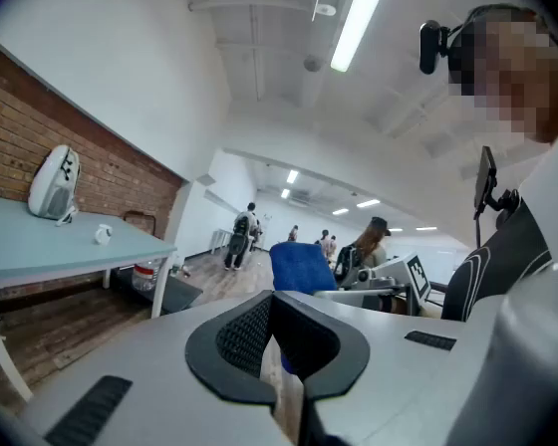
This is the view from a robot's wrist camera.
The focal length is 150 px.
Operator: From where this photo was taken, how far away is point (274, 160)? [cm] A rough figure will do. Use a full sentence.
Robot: Point (274, 160) has a depth from the camera of 219 cm.
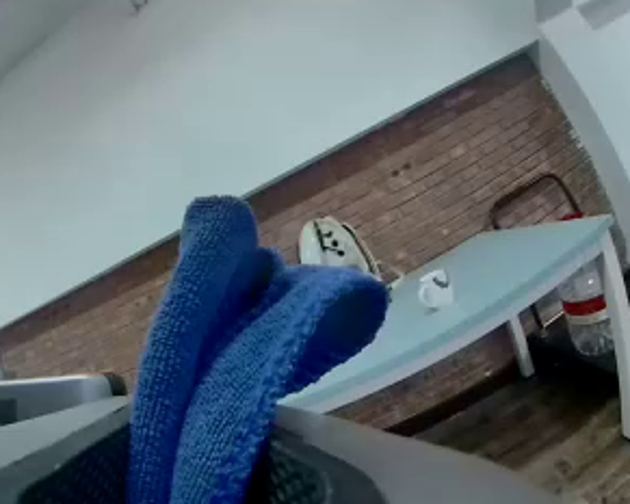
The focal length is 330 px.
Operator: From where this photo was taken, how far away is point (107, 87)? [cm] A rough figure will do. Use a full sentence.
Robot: Point (107, 87) has a depth from the camera of 143 cm.
